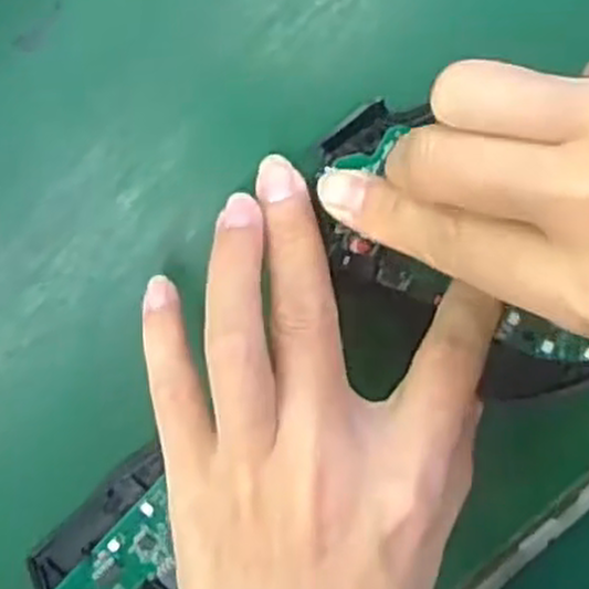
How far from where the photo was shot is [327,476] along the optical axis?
21.8cm

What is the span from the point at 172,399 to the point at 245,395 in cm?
2.5

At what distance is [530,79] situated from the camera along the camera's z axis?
0.190 m

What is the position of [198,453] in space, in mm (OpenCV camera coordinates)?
(-26, 42, 232)

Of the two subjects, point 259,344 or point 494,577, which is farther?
point 494,577

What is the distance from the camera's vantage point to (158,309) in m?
0.250

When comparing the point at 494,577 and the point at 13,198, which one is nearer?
the point at 494,577

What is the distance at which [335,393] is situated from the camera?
0.750ft

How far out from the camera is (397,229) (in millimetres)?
224

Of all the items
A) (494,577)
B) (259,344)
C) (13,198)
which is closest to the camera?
(259,344)

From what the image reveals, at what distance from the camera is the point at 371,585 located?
0.217 m

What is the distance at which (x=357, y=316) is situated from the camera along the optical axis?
27.2cm

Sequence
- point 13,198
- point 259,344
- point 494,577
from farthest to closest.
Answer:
point 13,198, point 494,577, point 259,344

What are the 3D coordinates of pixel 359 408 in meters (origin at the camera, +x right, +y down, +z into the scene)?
(0.016, 0.030, 0.232)

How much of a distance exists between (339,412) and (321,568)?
38 mm

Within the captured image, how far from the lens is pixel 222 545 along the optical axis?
8.81 inches

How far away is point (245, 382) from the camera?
22.1cm

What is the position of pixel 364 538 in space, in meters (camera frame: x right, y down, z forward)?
(0.016, 0.059, 0.217)

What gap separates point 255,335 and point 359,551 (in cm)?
5.9

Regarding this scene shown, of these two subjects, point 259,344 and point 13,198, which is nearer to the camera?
point 259,344

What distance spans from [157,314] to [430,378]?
0.078 m
